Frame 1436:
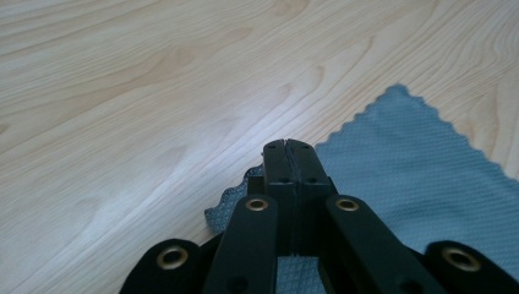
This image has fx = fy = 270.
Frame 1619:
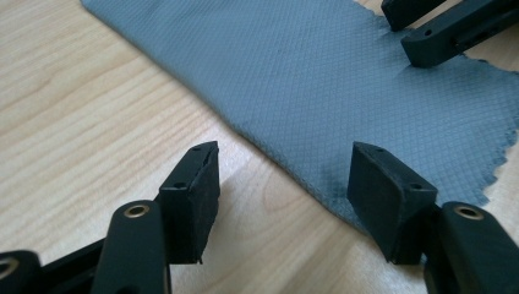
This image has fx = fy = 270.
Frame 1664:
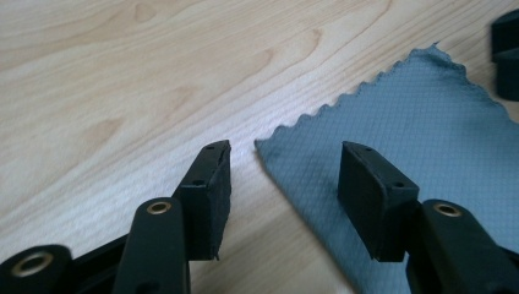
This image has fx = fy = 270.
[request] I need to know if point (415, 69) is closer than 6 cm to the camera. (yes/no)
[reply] no
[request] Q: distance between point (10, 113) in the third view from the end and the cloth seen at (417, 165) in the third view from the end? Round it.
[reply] 24 cm
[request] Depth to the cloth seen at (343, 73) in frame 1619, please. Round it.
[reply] 14 cm
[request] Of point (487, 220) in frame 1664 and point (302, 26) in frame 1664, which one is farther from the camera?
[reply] point (302, 26) in frame 1664
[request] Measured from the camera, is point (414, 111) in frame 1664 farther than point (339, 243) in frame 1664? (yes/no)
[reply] yes
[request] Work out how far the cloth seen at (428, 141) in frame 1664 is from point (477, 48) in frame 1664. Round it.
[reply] 8 cm
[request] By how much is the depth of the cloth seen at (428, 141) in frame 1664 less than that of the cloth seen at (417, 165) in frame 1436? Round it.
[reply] 4 cm
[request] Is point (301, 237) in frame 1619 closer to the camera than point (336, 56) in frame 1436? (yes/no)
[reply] yes
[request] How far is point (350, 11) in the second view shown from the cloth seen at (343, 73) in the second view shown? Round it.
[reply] 6 cm
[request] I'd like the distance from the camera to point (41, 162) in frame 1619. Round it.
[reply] 12 cm
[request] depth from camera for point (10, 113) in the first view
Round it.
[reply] 14 cm
